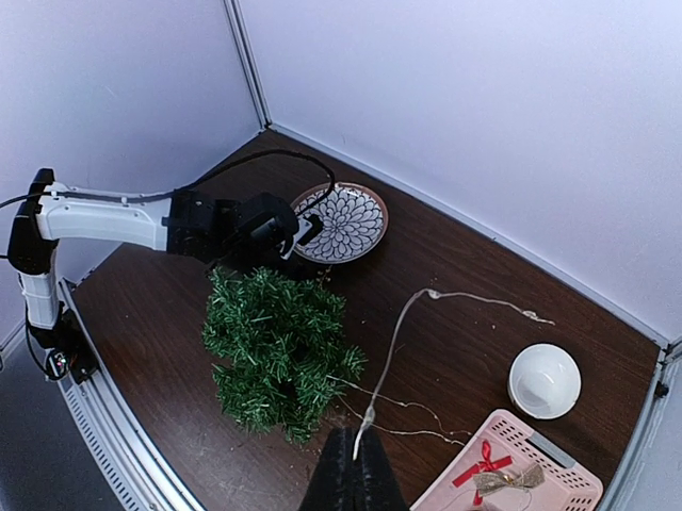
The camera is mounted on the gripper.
Weighing the point at (537,207) against the point at (269,386) for camera distance, the nearer is the point at (269,386).
The point at (630,231) has a depth from the camera of 466 mm.
The point at (369,307) is at a depth of 624 mm.
The distance between the lens and the point at (123,422) is 522 mm.
Measured from the camera, the point at (74,96) is 560 mm away.
The z-distance from the camera to the point at (172,300) is 670 mm.
